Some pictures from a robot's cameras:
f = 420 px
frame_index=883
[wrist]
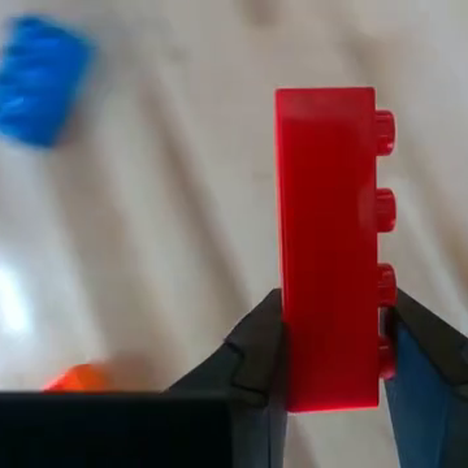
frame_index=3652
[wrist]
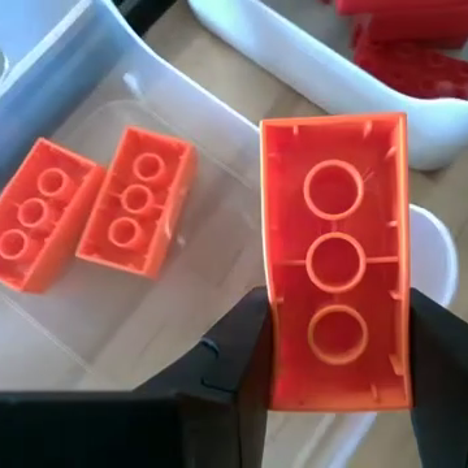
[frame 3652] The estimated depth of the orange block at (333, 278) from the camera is 0.10 meters.
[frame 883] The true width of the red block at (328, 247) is 0.02 meters.
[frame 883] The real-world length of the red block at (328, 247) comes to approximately 0.07 meters.
